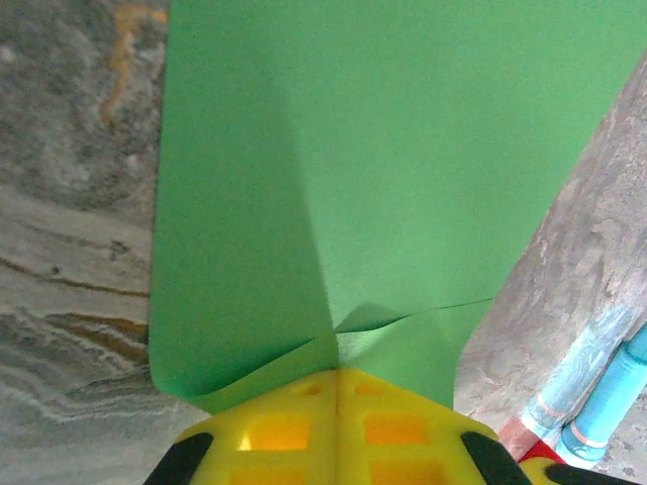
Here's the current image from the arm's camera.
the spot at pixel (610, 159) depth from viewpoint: 12.4 centimeters
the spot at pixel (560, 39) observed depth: 7.6 centimeters
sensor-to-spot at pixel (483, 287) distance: 11.5 centimeters
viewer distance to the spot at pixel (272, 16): 4.3 centimeters
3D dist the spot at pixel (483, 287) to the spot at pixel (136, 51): 10.4 centimeters
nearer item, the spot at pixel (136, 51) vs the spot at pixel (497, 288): the spot at pixel (136, 51)
